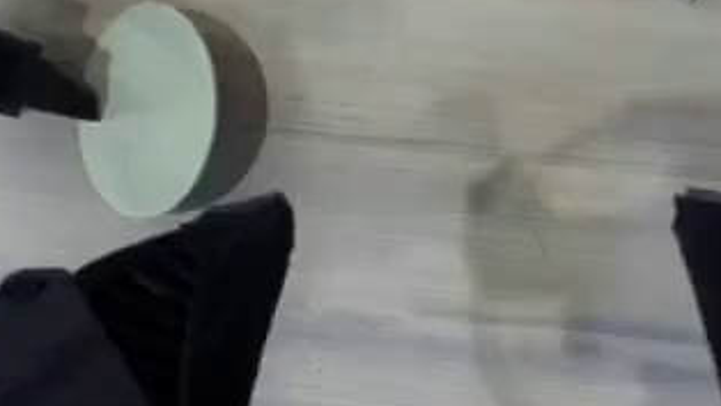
Input: need distance the surface at [292, 40] to the surface at [398, 225]
(A) 12 centimeters
(B) 6 centimeters
(C) 3 centimeters
(D) 24 centimeters
Output: (A)
Input: Tell me how far into the scene the surface at [398, 225] sits, measured from the camera.
(A) 47 centimeters
(B) 25 centimeters
Output: (A)
Input: What is the distance between the camera and the surface at [471, 175]?
(A) 29 centimeters
(B) 45 centimeters
Output: (B)
Input: Guess how far the surface at [132, 122] is from the lens.
(A) 48 centimeters
(B) 86 centimeters
(C) 278 centimeters
(D) 154 centimeters
Output: (A)
Input: How far off is the surface at [678, 329] from the surface at [132, 122]?
(A) 20 centimeters
(B) 76 centimeters
(C) 49 centimeters
(D) 32 centimeters
Output: (D)
Input: What's the as-the-crow-flies distance from the surface at [361, 329] to the surface at [322, 83]?
(A) 63 centimeters
(B) 6 centimeters
(C) 14 centimeters
(D) 30 centimeters
Output: (C)
Input: Guess how far the surface at [322, 83] is from the lens.
(A) 143 centimeters
(B) 27 centimeters
(C) 82 centimeters
(D) 47 centimeters
Output: (D)
